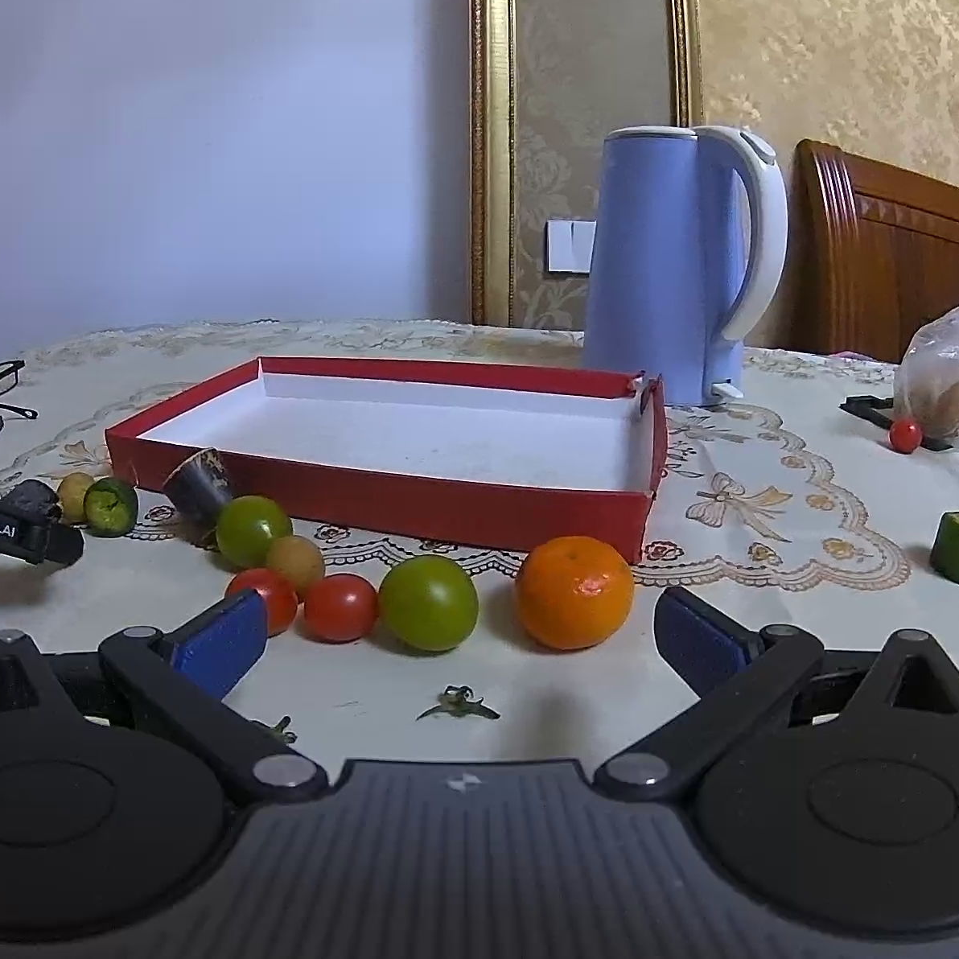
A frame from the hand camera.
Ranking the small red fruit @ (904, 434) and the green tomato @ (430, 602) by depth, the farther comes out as the small red fruit.
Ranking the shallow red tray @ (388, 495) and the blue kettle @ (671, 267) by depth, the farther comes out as the blue kettle.
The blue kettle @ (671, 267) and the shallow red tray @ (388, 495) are 30.9cm apart.
